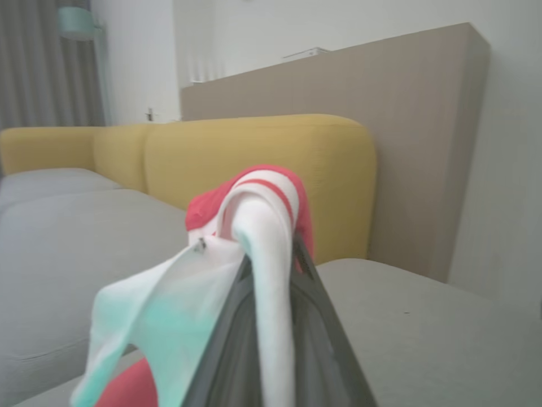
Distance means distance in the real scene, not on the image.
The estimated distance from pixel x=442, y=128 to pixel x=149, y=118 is 2.0 meters.
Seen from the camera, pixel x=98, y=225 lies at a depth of 0.8 meters.
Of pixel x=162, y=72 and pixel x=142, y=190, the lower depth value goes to pixel x=142, y=190.
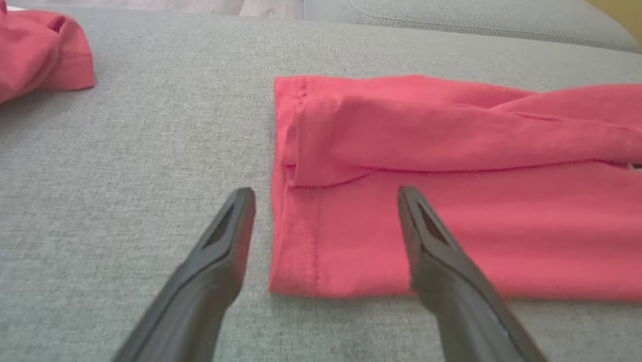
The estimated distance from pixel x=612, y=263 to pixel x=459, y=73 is 0.2 meters.
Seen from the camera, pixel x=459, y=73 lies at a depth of 0.3 meters.
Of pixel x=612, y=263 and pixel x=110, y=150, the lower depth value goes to pixel x=612, y=263.
